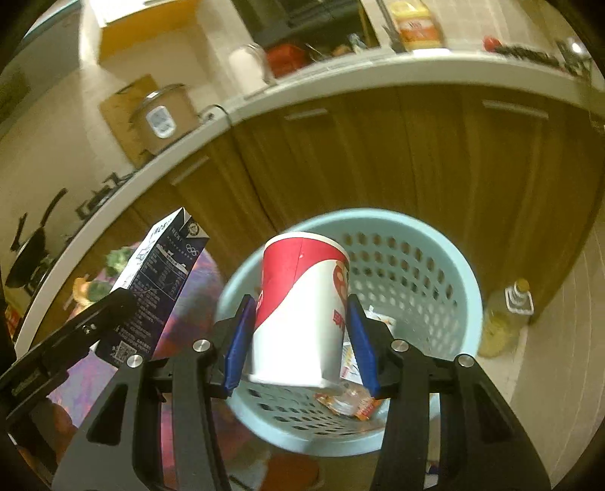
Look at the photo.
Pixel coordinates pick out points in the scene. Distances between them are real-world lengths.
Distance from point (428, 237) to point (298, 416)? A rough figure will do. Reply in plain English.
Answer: It's about 0.24 meters.
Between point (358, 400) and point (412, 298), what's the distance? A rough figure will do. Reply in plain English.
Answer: ~0.17 meters
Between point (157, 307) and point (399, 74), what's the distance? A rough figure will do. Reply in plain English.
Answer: Roughly 0.50 meters.
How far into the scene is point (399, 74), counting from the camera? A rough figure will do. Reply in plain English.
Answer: That's 0.32 meters.
